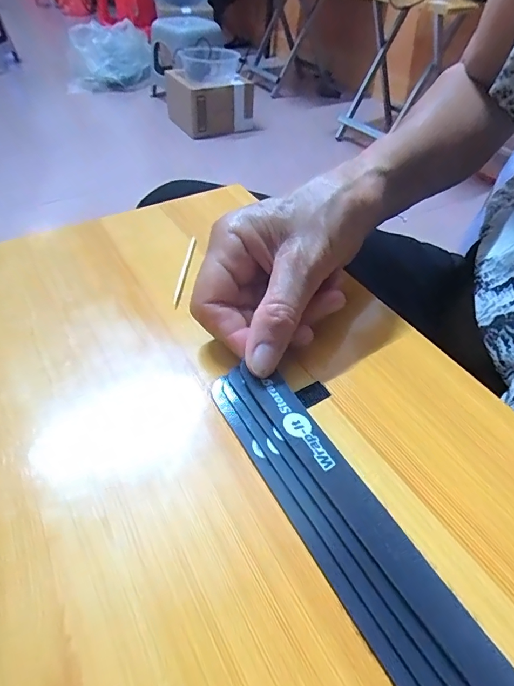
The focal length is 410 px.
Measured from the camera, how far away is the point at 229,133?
1737 mm

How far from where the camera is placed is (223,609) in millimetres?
143

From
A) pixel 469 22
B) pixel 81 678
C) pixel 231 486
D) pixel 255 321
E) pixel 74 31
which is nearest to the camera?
pixel 81 678

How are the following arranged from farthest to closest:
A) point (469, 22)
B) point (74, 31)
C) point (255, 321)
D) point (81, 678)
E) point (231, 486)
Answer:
point (74, 31), point (469, 22), point (255, 321), point (231, 486), point (81, 678)

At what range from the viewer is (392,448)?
18.6 centimetres

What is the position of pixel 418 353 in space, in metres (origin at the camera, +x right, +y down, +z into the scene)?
(0.089, 0.006, 0.230)

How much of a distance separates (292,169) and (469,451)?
2.179 meters

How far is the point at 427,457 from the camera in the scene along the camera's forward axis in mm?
183

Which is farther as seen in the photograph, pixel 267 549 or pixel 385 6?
pixel 385 6

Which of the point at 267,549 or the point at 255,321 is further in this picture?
the point at 255,321

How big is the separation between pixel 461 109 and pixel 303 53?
2207 millimetres

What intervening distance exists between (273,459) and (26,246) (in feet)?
0.725

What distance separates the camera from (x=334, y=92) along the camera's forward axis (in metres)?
2.230

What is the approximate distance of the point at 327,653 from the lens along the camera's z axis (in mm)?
136

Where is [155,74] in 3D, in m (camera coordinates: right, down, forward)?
(-0.481, -1.269, 1.952)

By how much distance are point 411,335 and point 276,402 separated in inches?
3.83

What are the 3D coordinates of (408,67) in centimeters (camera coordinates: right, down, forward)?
(73.8, -134.0, 201.4)

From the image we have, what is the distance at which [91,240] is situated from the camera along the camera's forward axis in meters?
0.289

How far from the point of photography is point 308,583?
150mm

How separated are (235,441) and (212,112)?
1.691m

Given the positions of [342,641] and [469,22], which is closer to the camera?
[342,641]

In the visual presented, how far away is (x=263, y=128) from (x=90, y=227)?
1.809 meters

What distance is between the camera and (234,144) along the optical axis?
5.956ft
